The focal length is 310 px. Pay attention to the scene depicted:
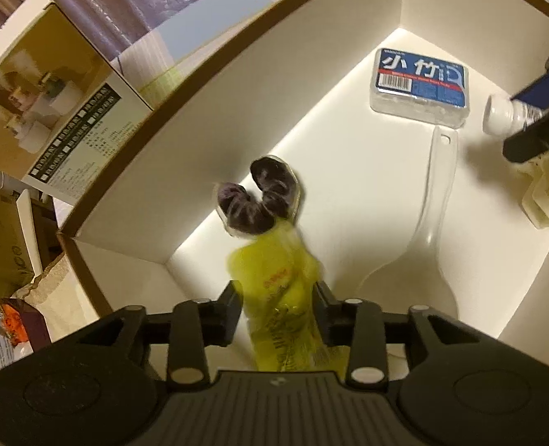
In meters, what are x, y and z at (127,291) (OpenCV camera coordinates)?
(-0.086, 0.041, 0.163)

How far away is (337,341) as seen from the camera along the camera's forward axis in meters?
0.099

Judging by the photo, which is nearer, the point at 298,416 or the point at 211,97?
the point at 298,416

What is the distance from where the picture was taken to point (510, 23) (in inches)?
5.99

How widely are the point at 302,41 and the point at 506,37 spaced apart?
0.180m

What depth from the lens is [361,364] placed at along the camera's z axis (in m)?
0.065

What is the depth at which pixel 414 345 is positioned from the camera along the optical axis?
7.9 centimetres

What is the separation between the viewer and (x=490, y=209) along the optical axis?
198mm

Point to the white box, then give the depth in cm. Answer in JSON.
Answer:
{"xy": [209, 86], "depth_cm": 15.9}

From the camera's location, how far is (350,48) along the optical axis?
0.228 meters

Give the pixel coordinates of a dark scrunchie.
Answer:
[258,197]

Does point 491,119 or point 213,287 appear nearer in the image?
point 491,119

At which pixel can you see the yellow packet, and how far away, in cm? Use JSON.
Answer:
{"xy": [279, 280], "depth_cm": 19.2}

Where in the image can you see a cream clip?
(548,194)

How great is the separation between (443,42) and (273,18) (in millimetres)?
194

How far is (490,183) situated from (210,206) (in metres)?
0.230

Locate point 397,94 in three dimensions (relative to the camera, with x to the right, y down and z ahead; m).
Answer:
(0.095, -0.099, 0.211)

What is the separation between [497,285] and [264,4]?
15.49 inches

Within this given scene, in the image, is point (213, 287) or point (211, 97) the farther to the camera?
point (213, 287)

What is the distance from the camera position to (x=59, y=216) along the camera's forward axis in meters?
0.301

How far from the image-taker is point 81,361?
58 millimetres
